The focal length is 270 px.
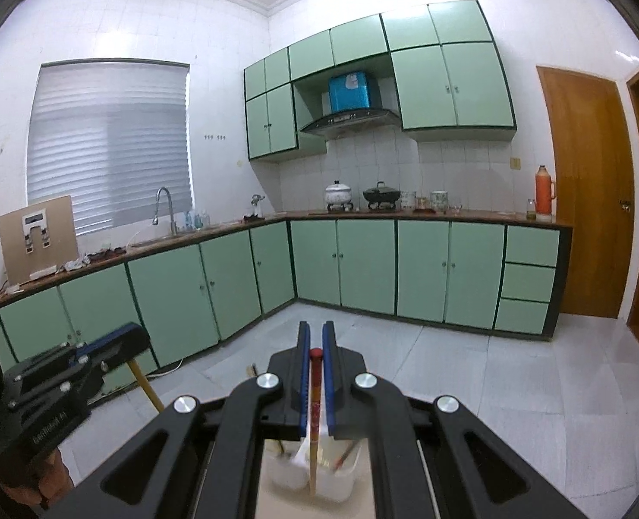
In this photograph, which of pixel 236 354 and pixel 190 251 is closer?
pixel 190 251

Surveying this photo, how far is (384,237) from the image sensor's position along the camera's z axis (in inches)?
69.57

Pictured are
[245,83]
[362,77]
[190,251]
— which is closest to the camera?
[190,251]

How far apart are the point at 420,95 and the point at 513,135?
27.25 inches

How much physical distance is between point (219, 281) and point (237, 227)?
40.9cm

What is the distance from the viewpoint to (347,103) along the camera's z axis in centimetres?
187.3

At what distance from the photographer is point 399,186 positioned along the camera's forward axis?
2133 mm

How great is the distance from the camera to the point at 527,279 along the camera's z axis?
124.5 centimetres

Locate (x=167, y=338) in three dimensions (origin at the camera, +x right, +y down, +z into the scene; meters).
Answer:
(-0.930, 0.481, 1.373)

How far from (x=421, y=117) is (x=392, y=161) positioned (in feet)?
2.126

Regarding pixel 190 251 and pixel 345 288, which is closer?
pixel 190 251

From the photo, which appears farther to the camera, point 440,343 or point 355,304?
point 355,304

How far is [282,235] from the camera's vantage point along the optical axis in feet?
7.208

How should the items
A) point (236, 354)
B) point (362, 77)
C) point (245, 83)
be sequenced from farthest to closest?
point (245, 83)
point (362, 77)
point (236, 354)

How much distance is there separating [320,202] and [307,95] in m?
1.087

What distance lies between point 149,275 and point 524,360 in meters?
2.251

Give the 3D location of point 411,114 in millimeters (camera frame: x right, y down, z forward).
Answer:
(614, -966, 1502)

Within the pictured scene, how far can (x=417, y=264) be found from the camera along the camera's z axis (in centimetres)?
167.8

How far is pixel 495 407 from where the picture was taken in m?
0.901

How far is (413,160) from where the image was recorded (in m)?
2.002

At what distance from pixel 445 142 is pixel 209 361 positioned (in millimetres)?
2369

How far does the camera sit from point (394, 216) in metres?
1.685

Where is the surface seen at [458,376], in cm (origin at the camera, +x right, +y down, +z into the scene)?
(74.9, 62.5, 117.9)
